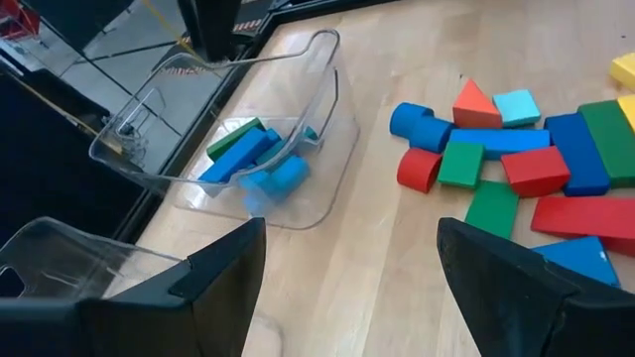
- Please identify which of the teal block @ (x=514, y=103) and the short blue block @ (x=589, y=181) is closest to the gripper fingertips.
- The short blue block
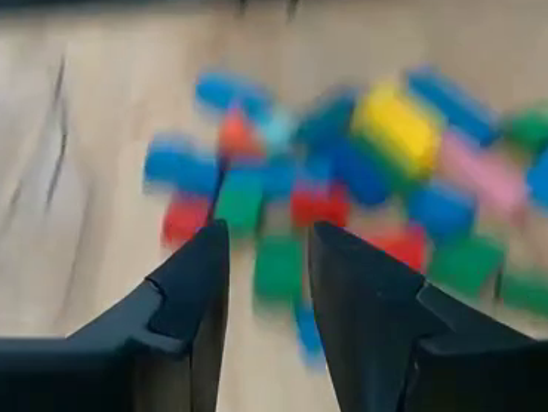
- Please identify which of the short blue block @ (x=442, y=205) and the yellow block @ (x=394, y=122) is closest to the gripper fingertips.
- The short blue block
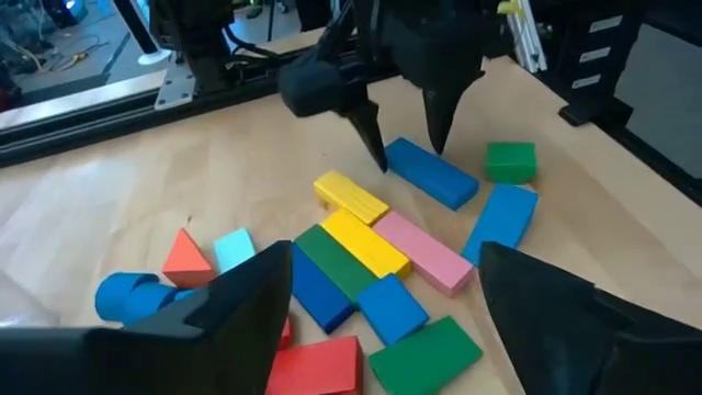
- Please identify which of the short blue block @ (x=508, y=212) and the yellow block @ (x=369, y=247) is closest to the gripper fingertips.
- The yellow block
